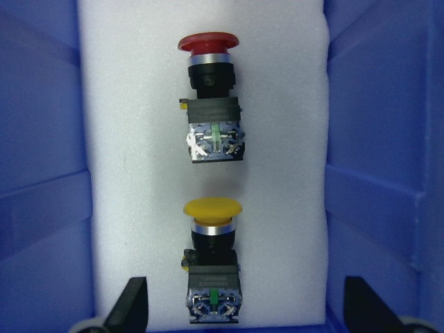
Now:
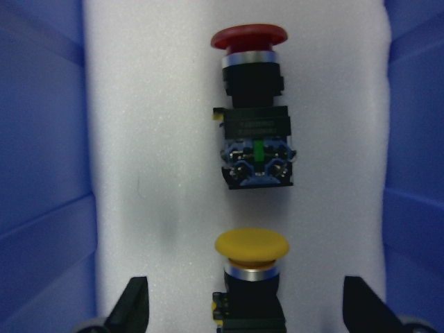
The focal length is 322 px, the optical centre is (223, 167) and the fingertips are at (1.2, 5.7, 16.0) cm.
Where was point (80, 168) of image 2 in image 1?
[77, 149]
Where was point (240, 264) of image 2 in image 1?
[202, 223]
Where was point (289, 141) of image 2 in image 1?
[240, 125]
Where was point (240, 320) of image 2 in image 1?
[202, 266]
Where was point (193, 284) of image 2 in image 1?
[170, 242]
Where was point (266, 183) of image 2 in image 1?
[222, 158]
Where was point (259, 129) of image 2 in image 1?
[215, 115]
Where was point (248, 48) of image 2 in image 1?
[207, 51]
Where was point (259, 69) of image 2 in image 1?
[216, 67]
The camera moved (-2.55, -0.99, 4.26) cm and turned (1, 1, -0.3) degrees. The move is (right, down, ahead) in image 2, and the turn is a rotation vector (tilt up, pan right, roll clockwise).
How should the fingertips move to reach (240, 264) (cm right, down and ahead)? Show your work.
In image 1: (202, 223)
Lens distortion: small
Without the rotation = (202, 223) rotated by (-1, -1, 0.3) degrees = (196, 229)
Shift in x = 196 - 240 = -44 px
Pixels from centre = 196 - 223 = -27 px
Depth = (focal length * move right - pixels from centre * move ahead) / shift = (322 * (-2.55) - (-27) * 4.26) / (-44) = (-821.1 - (-115.02)) / (-44) = -706.08 / (-44) = 16.0 cm
Right of the camera = (x - centre x) * depth / focal length = (240 - 223) * 16.0 / 322 = 0.8 cm
Down from the camera = (y - centre y) * depth / focal length = (264 - 167) * 16.0 / 322 = 4.8 cm
Offset = (right, down, depth) - fingertips = (0.8, 4.8, 16.0) - (1.2, 5.7, 16.0) = (-0.4, -0.9, 0.0) cm
Between the fingers? yes
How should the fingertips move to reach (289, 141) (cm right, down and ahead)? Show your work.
In image 1: (240, 125)
Lens distortion: small
Without the rotation = (240, 125) rotated by (-1, -1, 0.3) degrees = (235, 131)
Shift in x = 235 - 289 = -54 px
Pixels from centre = 235 - 223 = 12 px
Depth = (focal length * move right - pixels from centre * move ahead) / shift = (322 * (-2.55) - 12 * 4.26) / (-54) = (-821.1 - 51.12) / (-54) = -872.22 / (-54) = 16.2 cm
Right of the camera = (x - centre x) * depth / focal length = (289 - 223) * 16.2 / 322 = 3.3 cm
Down from the camera = (y - centre y) * depth / focal length = (141 - 167) * 16.2 / 322 = -1.3 cm
Offset = (right, down, depth) - fingertips = (3.3, -1.3, 16.2) - (1.2, 5.7, 16.0) = (2.1, -7.0, 0.2) cm
Between the fingers? no
